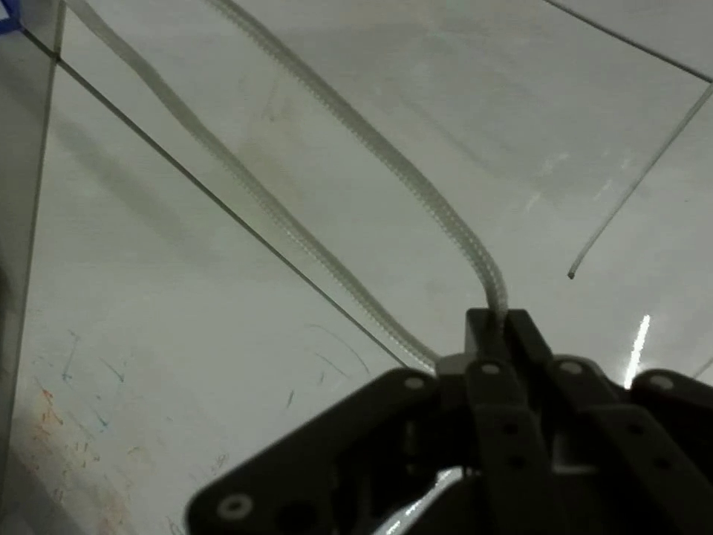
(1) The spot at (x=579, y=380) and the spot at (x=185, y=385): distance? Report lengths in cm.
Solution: Somewhere around 57.0 cm.
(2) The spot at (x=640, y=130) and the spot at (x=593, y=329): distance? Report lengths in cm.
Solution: Somewhere around 12.7 cm.
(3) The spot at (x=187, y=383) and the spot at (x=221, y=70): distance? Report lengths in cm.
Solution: Somewhere around 34.3 cm.
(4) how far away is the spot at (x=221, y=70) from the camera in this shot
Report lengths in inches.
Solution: Roughly 17.6 in from the viewpoint.
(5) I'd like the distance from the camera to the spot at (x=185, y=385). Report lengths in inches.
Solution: 24.6 in or so.
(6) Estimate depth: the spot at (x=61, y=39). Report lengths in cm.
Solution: Close to 54.4 cm.
